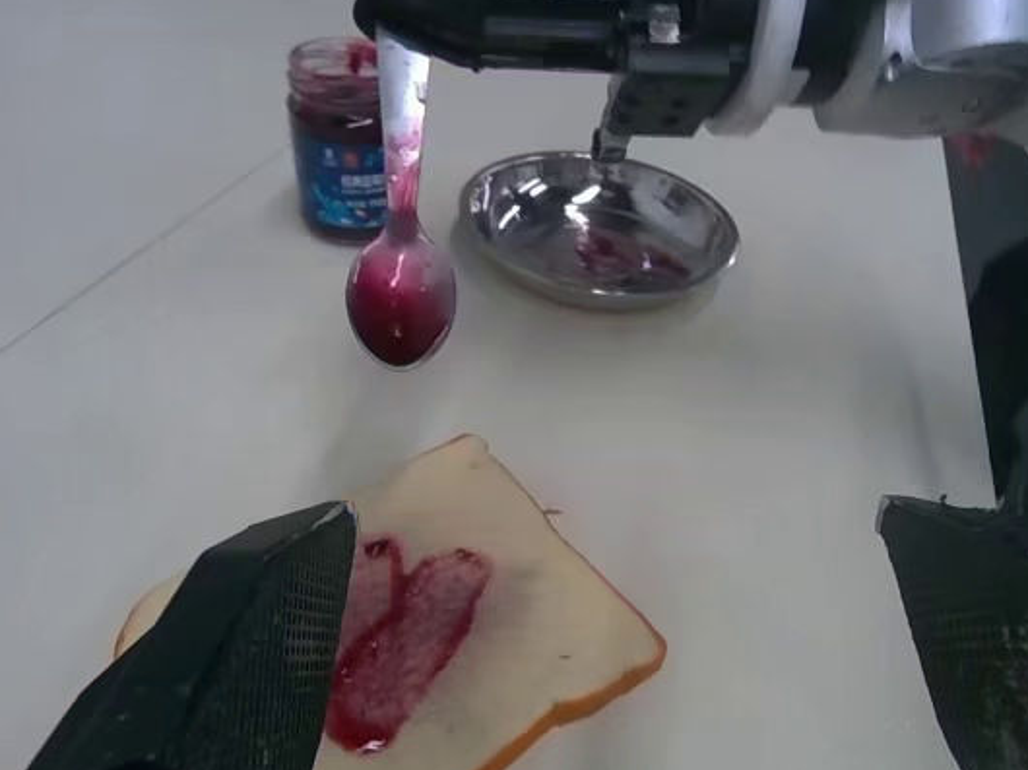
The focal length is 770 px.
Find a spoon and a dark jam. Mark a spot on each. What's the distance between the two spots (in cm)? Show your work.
Spoon: pixel (400, 280), depth ~ 20.2 cm
Dark jam: pixel (332, 74), depth ~ 34.4 cm
Difference in the image plane ~ 14.1 cm
Depth difference = 34.4 - 20.2 = 14.2 cm
Straight-line distance = sqrt(difference in the image plane**2 + depth difference**2) = sqrt(14.1**2 + 14.2**2) = 20.0 cm
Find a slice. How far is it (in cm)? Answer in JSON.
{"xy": [483, 639], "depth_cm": 22.1}
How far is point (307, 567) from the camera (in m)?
0.085
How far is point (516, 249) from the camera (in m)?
0.392
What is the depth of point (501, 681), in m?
0.212
